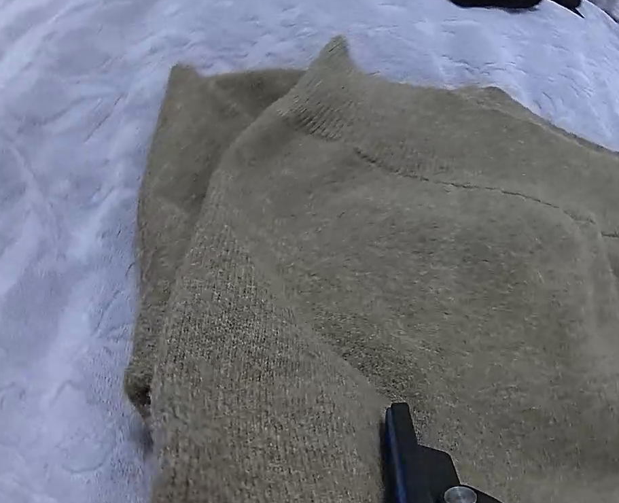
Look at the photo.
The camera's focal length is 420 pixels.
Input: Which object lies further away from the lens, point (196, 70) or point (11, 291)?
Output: Point (196, 70).
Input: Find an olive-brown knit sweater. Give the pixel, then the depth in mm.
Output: (455, 266), 165 mm
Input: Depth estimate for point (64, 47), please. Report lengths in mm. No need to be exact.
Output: 204 mm.
